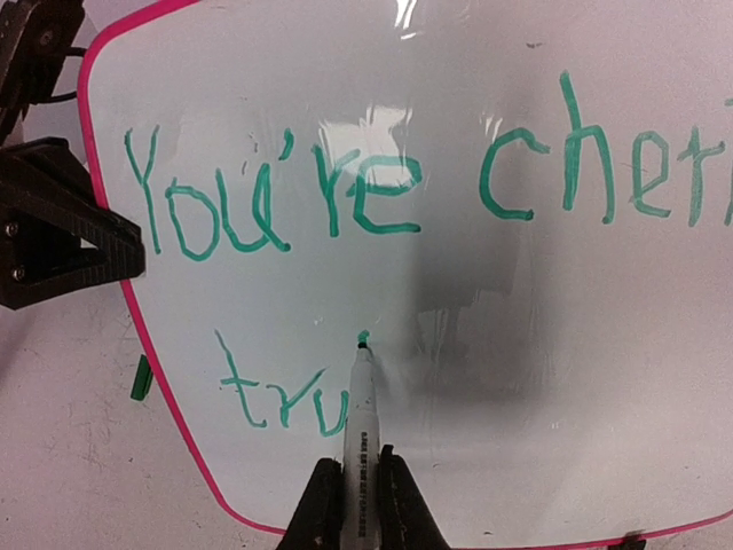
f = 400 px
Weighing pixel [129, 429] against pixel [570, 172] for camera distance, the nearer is pixel [570, 172].
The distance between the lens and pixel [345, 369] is 14.5 cm.
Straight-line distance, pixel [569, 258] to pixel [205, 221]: 12.2 cm.
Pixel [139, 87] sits 11.6 cm from the camera.
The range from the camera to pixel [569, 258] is 11.0 cm.
